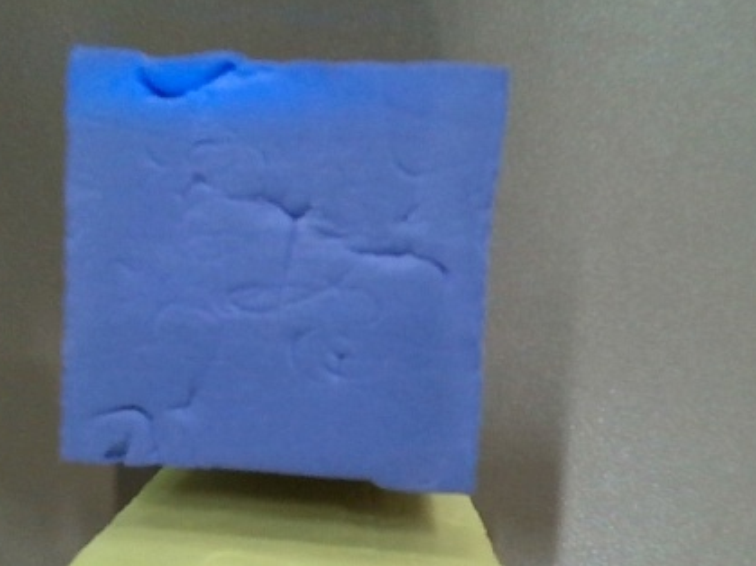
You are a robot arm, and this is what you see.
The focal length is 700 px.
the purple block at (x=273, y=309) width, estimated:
0.06 meters
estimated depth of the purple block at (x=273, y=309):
0.10 meters
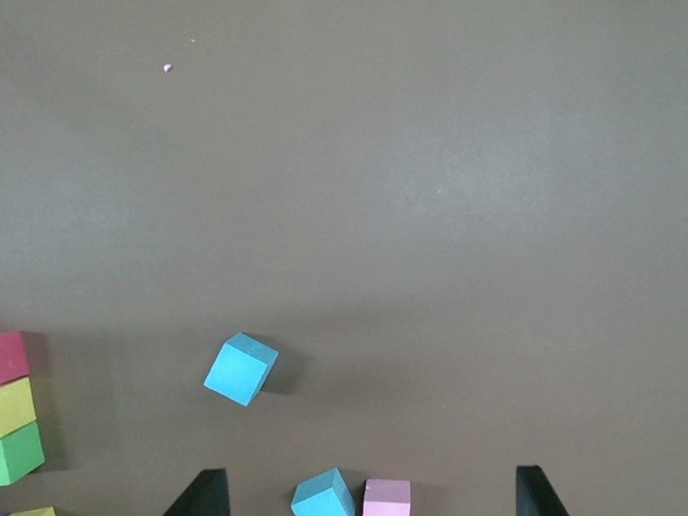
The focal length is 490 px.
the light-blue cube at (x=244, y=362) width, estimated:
0.06 meters
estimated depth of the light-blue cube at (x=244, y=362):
0.59 meters
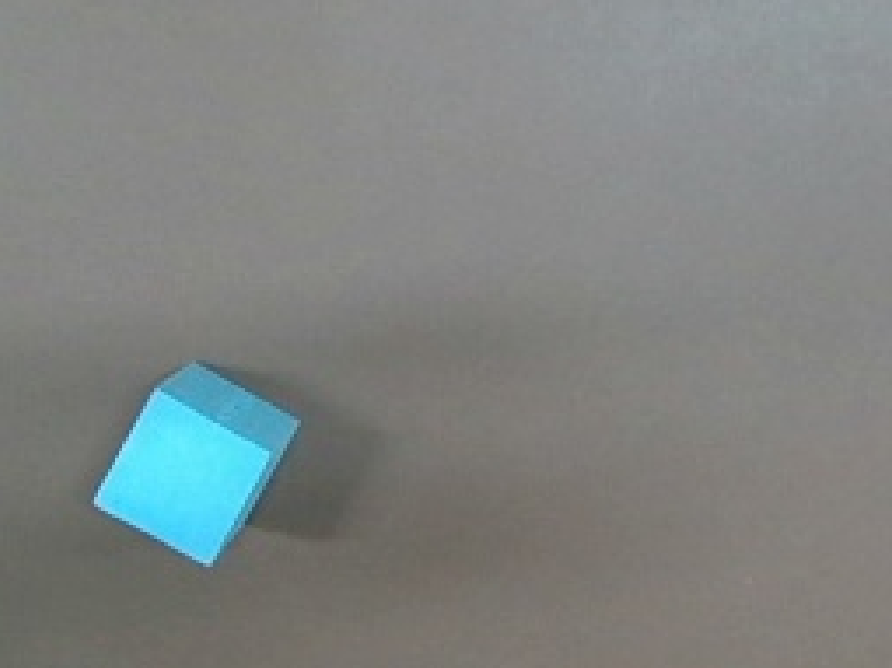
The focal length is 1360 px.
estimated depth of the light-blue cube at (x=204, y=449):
0.59 meters
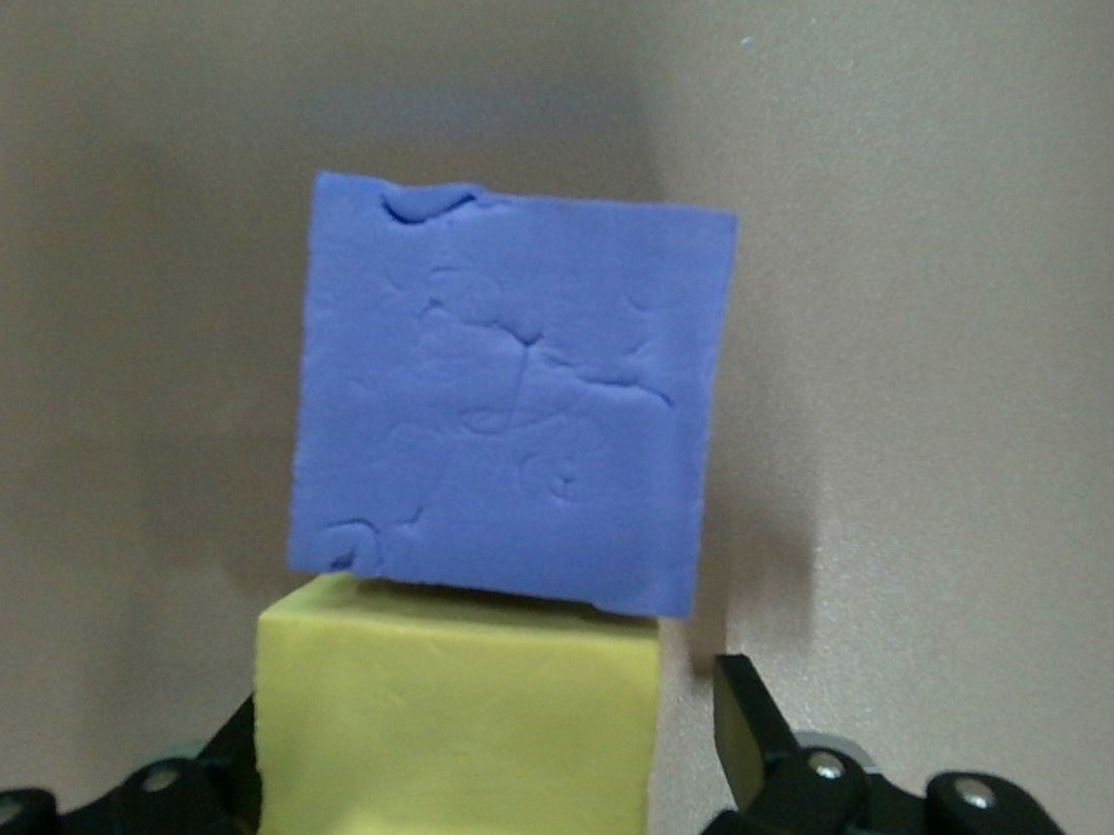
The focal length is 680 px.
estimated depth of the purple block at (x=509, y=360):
0.10 meters
